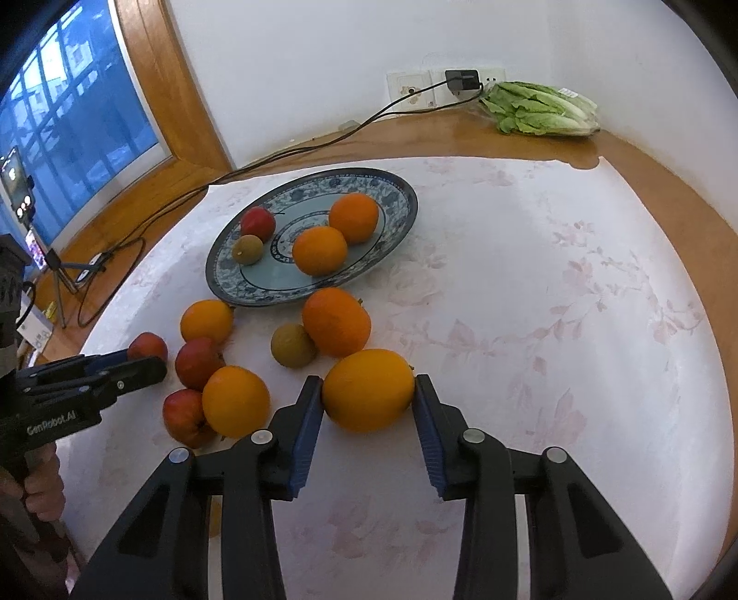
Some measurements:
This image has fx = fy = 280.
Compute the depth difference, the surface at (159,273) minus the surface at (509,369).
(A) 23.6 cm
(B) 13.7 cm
B
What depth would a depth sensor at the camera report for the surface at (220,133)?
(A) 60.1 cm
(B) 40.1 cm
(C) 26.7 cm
B
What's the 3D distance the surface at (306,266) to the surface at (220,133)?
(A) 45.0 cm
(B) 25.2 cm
A
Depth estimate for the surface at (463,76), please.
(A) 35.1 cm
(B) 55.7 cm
A
